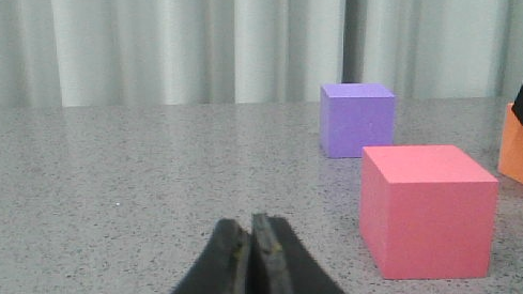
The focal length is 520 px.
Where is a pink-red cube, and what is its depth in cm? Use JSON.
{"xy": [427, 199], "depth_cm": 28.7}
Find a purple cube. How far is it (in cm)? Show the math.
Position in the image: (356, 111)
Opposite edges: (320, 120), (394, 120)
Apparent size = 394 - 320 = 74 px
Real size ≈ 6.9 cm
Depth = focal length * real size / apparent size = 520 * 6.9 / 74 = 48.5 cm
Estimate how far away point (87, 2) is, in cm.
67.1
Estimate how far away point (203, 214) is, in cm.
38.6
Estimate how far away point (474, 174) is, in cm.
29.4
